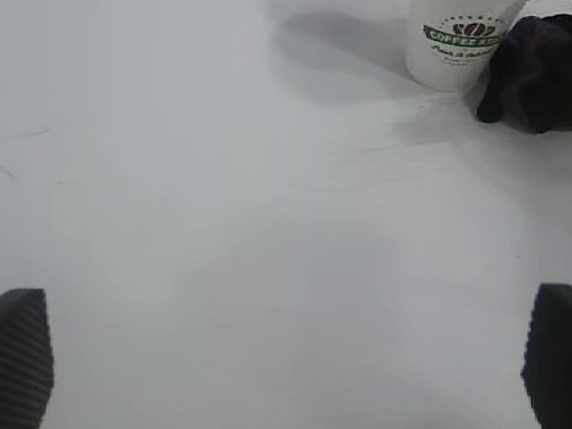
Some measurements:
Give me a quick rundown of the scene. A mostly empty white surface fills the view, with a paper coffee cup and a black, soft-looking object next to it at the top right, both cut off by the frame. Two dark gripper fingers show at the lower left and lower right edges.
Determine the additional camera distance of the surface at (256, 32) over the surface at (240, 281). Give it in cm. 10.1
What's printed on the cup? It has a coffee logo with brown beans and a green banner with white lettering.
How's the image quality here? Soft and slightly grainy
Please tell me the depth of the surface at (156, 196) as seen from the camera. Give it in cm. 41.7
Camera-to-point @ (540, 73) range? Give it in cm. 42.3
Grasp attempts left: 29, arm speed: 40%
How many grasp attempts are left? There are 29 grasp attempts left.
